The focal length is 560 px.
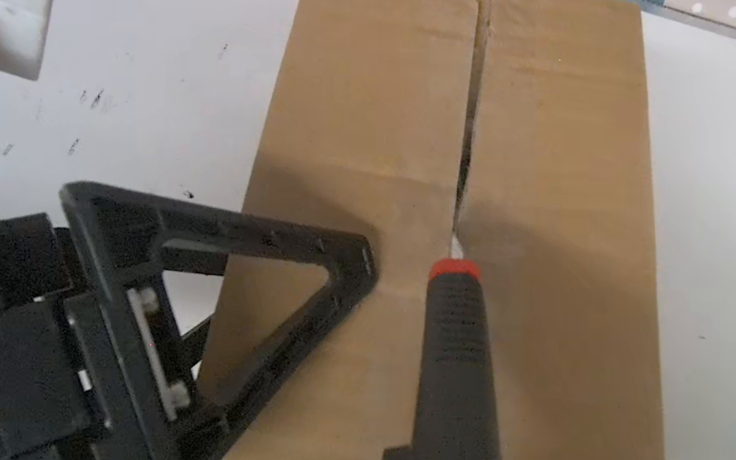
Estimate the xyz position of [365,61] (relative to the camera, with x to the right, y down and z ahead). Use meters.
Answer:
(0.001, -0.055, 0.209)

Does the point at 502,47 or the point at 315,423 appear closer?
the point at 315,423

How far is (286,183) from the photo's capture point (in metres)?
0.19

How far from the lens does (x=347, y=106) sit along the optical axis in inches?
7.94

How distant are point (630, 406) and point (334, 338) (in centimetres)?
8.7

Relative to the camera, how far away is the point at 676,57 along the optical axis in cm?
41.4

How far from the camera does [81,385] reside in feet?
0.42

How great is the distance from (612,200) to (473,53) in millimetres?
73

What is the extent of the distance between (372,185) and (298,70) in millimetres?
51

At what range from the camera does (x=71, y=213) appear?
0.12 meters

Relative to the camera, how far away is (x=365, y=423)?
0.499 feet

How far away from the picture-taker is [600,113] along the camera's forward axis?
0.19 m

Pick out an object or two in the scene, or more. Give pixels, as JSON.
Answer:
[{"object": "cutter", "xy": [456, 344]}]

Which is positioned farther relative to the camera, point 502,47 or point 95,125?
point 95,125

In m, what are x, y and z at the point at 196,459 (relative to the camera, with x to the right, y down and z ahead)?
(-0.038, 0.049, 0.128)

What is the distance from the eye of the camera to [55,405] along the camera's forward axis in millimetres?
122

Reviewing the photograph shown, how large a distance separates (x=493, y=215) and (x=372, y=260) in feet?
0.13

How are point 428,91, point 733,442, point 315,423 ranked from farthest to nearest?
1. point 733,442
2. point 428,91
3. point 315,423
